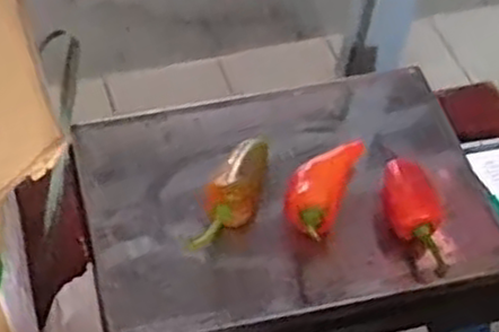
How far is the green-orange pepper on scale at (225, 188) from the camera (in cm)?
66.7
